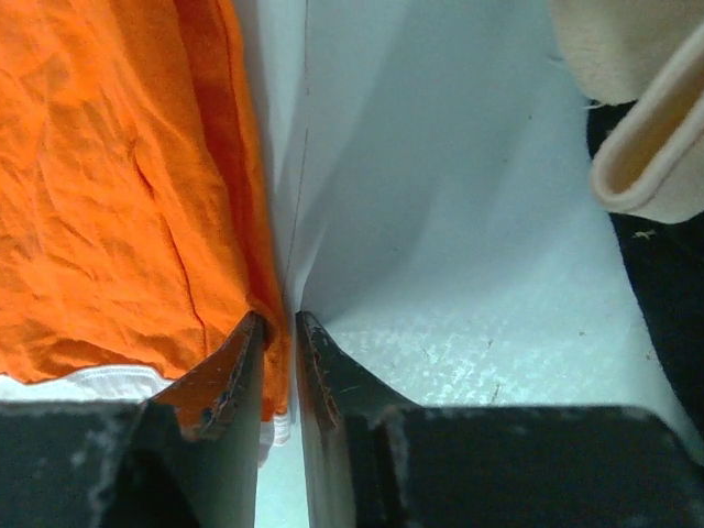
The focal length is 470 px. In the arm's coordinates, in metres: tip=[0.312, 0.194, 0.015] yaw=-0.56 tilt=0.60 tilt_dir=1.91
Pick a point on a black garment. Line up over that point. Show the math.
Black garment: at (684, 257)
Spot straight below the gripper: (280, 320)
Gap right in the image ≈ 0.086 m
Gap up in the image ≈ 0.049 m
Image right, in the arm's axes = (cos(yaw), sin(yaw)) = (cos(-0.56), sin(-0.56)) = (0.847, -0.531)
Image up, in the arm's axes = (-sin(yaw), cos(yaw)) = (0.531, 0.847)
Move = gap right * image right + gap up * image up = 0.086 * (0.847, -0.531) + 0.049 * (0.531, 0.847) = (0.099, -0.004) m
New position = tip + move = (0.312, 0.194) + (0.099, -0.004) = (0.411, 0.190) m
Length of the move = sqrt(0.099^2 + (-0.004)^2) = 0.099 m
Lined up to begin with (within 0.02 m)? 0.099 >= 0.02, so no
